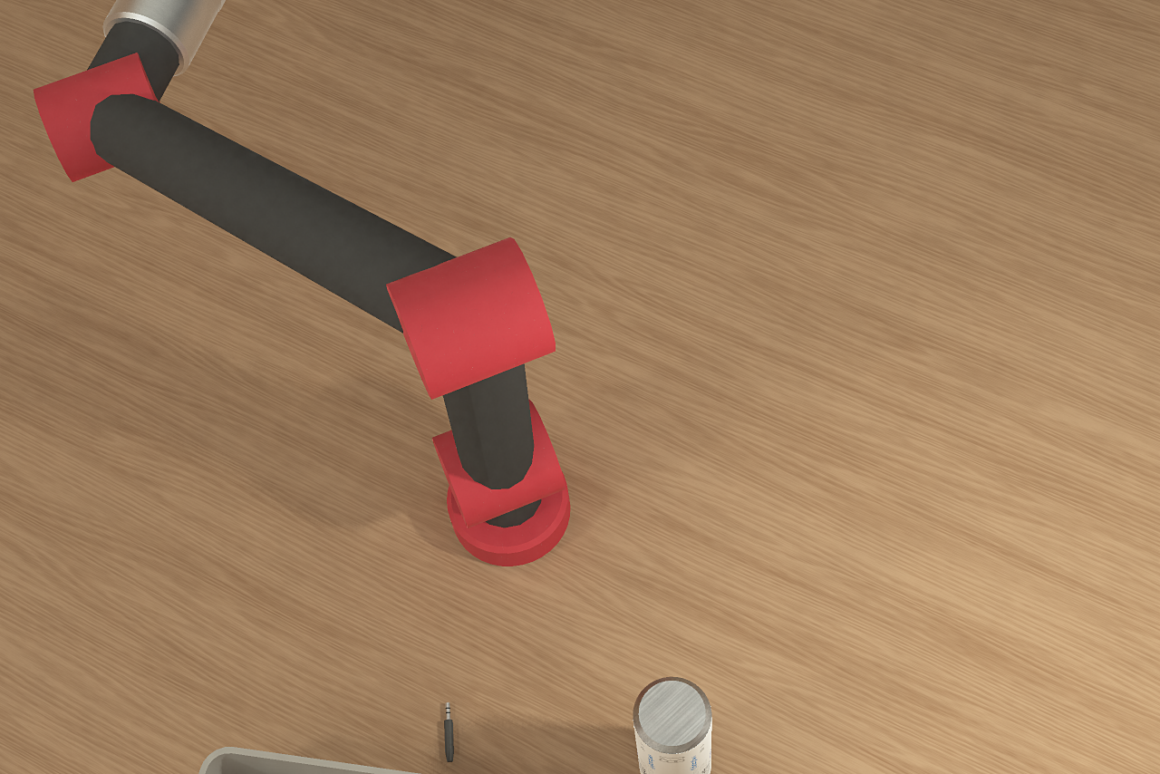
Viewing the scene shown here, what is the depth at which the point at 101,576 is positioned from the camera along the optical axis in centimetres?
134.5

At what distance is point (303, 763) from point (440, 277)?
0.41 m

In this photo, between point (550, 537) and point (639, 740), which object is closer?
point (639, 740)

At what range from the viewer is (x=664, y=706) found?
3.701ft

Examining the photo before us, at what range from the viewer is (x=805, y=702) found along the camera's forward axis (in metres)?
1.26

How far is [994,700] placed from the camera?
1251 mm

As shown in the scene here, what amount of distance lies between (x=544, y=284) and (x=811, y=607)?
1.198 feet

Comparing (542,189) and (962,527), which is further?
(542,189)

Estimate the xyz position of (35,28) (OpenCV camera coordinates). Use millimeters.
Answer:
(-523, -345, 1616)

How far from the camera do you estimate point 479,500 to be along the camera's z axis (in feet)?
4.04

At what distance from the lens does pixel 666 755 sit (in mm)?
1122

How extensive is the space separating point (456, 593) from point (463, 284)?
0.42 m

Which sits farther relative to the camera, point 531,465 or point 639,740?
point 531,465

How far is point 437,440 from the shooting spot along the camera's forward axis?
1.25m

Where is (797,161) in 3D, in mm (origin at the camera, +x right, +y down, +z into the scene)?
(193, -199, 1486)

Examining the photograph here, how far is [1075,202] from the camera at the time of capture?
1448 millimetres

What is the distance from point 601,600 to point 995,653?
11.88 inches

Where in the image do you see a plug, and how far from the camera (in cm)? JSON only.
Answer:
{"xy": [449, 735], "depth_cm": 125.9}
